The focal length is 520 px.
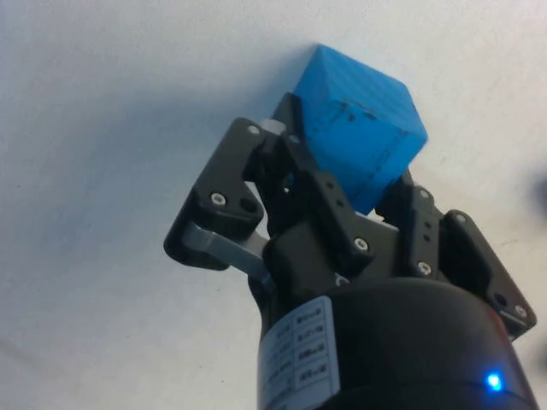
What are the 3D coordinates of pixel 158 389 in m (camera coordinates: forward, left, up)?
(0.429, 0.096, -0.144)

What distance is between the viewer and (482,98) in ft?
0.869

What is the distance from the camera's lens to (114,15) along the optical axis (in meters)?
0.236

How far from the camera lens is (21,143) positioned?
0.277 m

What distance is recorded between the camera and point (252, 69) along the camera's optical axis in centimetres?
25.3

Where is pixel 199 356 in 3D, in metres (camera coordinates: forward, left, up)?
(0.402, 0.058, -0.110)

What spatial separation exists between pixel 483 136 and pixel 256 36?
0.131m

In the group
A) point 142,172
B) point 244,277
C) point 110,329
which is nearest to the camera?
point 142,172

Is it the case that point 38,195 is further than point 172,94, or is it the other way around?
point 38,195

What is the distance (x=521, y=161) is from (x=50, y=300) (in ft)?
1.015

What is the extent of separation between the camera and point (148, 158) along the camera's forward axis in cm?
28.4

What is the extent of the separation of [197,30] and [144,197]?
0.344ft

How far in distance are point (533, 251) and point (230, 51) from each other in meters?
0.230

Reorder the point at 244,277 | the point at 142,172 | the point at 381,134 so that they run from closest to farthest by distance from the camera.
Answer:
the point at 381,134
the point at 142,172
the point at 244,277

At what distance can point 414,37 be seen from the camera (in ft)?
0.800

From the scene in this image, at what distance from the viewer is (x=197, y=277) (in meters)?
0.345

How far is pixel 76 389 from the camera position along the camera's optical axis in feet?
1.403

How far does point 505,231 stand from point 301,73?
0.547ft

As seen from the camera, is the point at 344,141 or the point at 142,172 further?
the point at 142,172

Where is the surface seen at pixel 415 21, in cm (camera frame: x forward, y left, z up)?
(23.9, -6.4, 8.8)

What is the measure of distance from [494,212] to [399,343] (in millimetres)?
234

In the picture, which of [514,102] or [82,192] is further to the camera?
[82,192]

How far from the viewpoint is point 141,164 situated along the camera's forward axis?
0.287m
